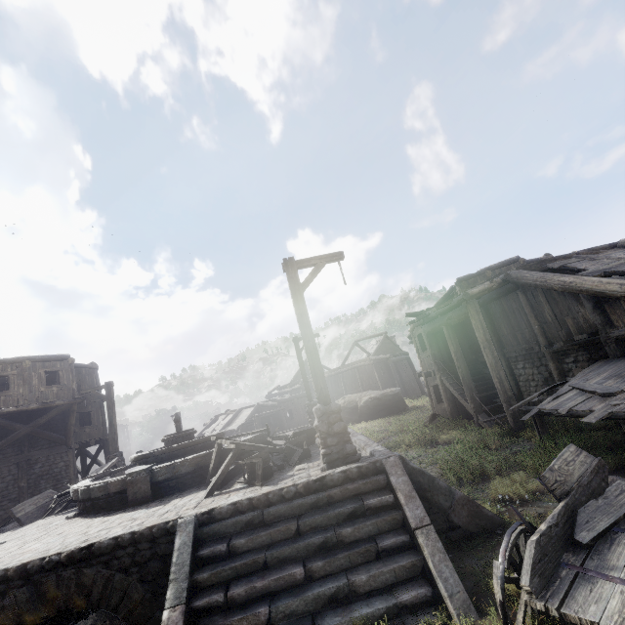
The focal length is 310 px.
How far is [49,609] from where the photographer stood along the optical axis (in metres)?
4.91

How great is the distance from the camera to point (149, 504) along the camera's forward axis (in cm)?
761

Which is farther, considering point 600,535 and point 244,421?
point 244,421

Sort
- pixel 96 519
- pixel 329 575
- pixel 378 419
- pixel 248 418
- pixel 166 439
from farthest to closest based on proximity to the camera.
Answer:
pixel 248 418, pixel 378 419, pixel 166 439, pixel 96 519, pixel 329 575

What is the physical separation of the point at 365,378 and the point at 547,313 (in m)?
25.3

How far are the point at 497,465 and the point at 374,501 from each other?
487 centimetres

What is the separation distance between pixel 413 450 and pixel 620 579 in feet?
32.5

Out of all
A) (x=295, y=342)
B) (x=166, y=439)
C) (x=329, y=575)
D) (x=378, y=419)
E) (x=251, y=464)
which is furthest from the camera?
(x=378, y=419)

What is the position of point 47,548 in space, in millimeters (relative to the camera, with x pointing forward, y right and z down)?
(6039, -5124, 4558)

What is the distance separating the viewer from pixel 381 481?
5.45 m

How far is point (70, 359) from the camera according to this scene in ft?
68.6

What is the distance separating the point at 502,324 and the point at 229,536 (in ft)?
43.3

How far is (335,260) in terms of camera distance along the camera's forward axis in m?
7.81

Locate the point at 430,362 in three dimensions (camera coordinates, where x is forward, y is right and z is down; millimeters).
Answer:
(17031, 6413, 2741)

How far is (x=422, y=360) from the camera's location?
17953 millimetres

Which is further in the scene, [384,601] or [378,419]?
[378,419]

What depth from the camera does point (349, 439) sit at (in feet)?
21.1

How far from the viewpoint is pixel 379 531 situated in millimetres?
4879

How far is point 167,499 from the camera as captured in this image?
7.64m

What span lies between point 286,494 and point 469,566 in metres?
3.01

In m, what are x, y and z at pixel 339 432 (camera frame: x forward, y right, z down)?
(6.45, 0.55, 2.47)

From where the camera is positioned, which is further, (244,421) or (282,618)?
(244,421)

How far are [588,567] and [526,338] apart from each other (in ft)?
35.7
